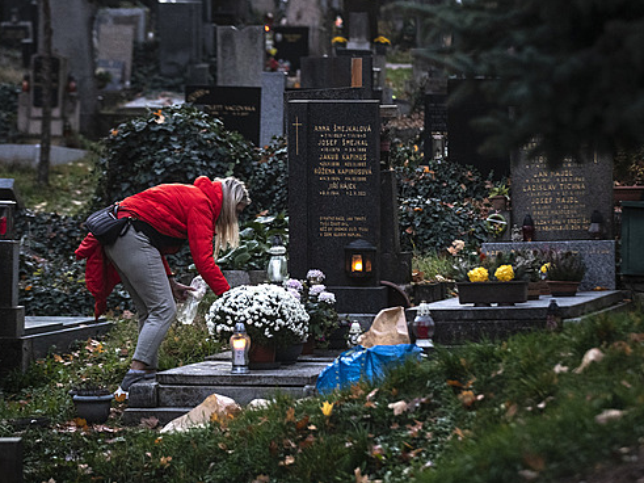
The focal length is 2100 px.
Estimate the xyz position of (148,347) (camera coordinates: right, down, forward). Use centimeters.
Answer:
(-135, 82, 1631)

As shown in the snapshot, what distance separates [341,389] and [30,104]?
3470 centimetres

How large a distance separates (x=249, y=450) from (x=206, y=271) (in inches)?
140

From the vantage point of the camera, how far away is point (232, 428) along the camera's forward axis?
12962 millimetres

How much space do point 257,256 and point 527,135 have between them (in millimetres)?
16235

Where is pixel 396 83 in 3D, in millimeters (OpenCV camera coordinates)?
(2228, -4712, 62538)

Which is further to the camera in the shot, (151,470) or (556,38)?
(151,470)

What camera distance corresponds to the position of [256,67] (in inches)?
1801

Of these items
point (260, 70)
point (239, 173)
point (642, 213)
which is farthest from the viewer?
point (260, 70)

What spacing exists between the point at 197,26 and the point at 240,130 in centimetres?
2236

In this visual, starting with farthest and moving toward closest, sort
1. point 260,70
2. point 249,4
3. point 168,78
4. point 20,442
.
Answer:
point 249,4, point 168,78, point 260,70, point 20,442

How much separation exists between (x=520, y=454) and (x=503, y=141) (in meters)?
1.33

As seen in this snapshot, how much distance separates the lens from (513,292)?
625 inches

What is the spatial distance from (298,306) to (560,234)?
254 inches

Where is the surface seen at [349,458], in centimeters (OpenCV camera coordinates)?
(15, 117, 1134)

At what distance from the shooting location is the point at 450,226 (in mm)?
27434

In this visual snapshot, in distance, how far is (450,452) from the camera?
10.2 m

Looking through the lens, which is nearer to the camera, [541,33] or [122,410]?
[541,33]

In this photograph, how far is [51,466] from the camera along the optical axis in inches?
527

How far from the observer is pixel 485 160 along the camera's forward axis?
32.9 meters

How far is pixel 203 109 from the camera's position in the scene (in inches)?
1433

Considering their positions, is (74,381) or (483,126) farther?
(74,381)

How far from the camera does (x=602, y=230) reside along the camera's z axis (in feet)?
70.7
